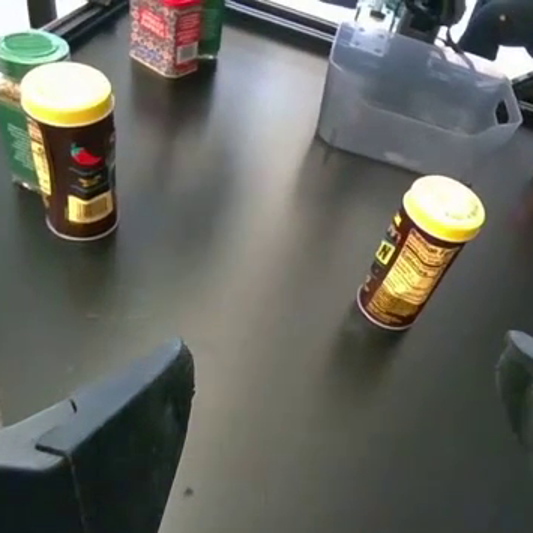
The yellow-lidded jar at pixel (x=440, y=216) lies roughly 0.225 m from the fingertips.
